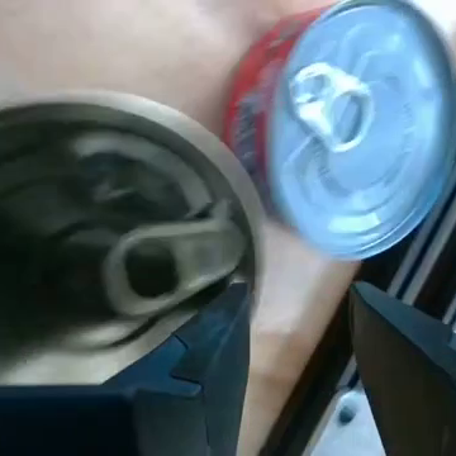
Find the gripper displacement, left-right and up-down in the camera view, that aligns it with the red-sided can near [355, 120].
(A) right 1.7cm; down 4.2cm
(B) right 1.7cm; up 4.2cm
B

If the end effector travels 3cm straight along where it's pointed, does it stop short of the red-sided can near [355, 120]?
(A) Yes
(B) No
A

